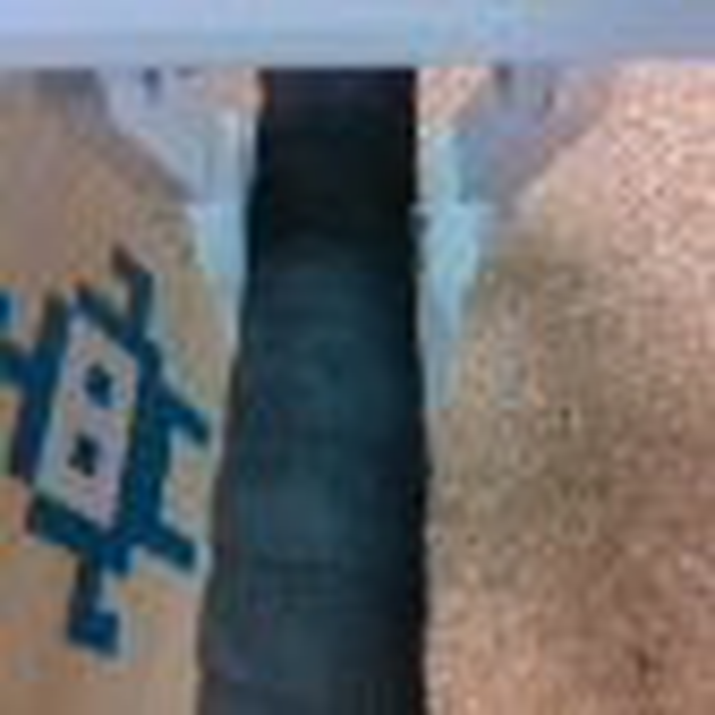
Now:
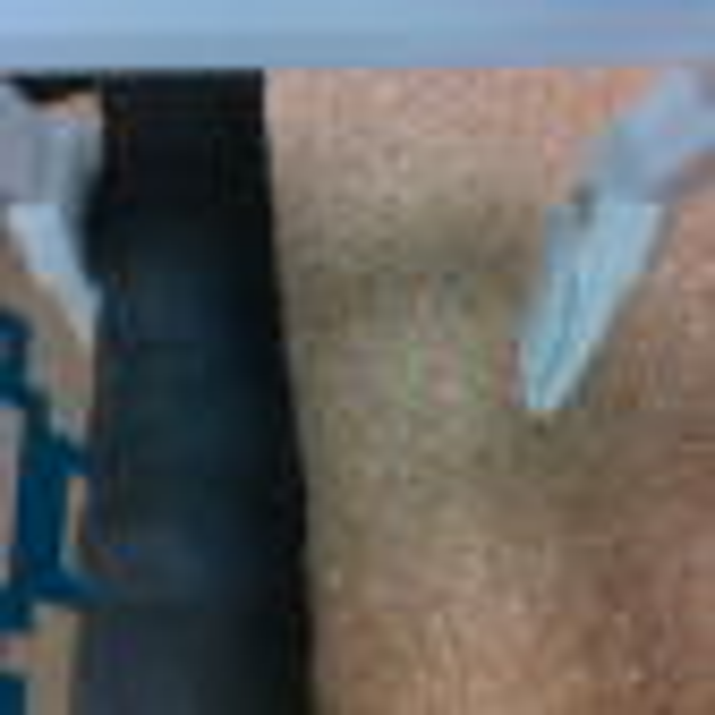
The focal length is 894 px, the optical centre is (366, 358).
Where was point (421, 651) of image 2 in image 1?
out of view
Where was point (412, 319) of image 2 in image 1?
out of view
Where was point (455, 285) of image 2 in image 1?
out of view
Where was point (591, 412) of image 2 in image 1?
out of view
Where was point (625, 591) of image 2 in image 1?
out of view
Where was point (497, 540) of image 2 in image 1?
out of view
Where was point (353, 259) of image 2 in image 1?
out of view
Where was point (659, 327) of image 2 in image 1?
out of view
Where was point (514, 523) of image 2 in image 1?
out of view
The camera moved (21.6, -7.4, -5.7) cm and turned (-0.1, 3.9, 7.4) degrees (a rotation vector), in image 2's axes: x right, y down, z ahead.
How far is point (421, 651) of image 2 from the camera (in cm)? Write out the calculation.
Match in image 1: out of view, so can't triangulate
Depth by eye ≈ 26.1 cm
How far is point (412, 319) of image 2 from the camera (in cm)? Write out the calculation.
Match in image 1: out of view, so can't triangulate
Depth by eye ≈ 31.0 cm
